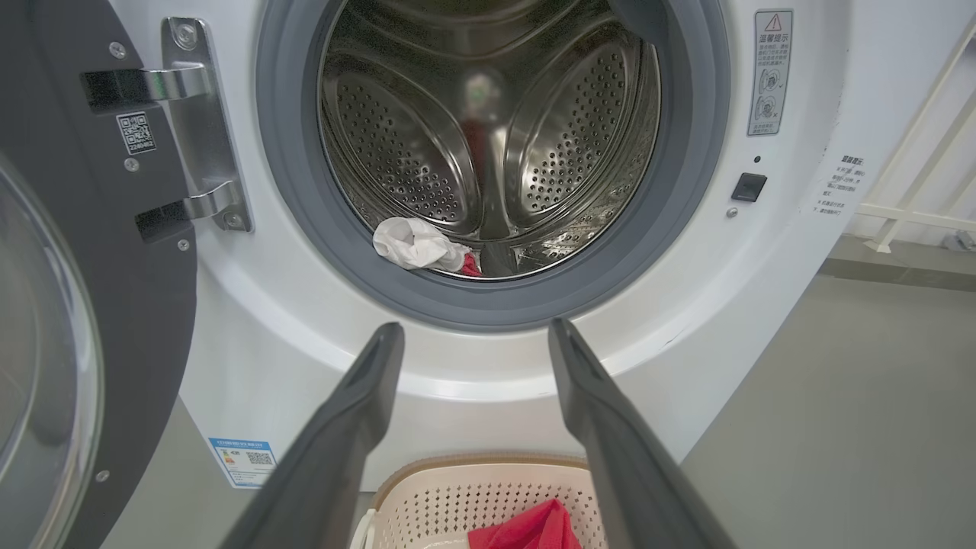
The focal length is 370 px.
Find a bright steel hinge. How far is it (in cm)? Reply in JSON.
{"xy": [199, 122], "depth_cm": 23.8}
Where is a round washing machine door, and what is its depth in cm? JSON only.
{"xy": [115, 289], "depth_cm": 19.0}
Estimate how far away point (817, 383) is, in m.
0.90
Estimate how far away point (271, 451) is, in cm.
41.6
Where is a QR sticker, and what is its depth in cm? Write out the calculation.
Location: (136, 133)
Edges: (130, 113), (143, 152)
Size in pixels = √((143 - 130)² + (152 - 113)²) = 41 px
Real size ≈ 2.0 cm
Depth = focal length × real size / size in pixels = 370 × 2.0 / 41 = 18.0 cm
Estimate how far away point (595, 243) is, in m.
0.37
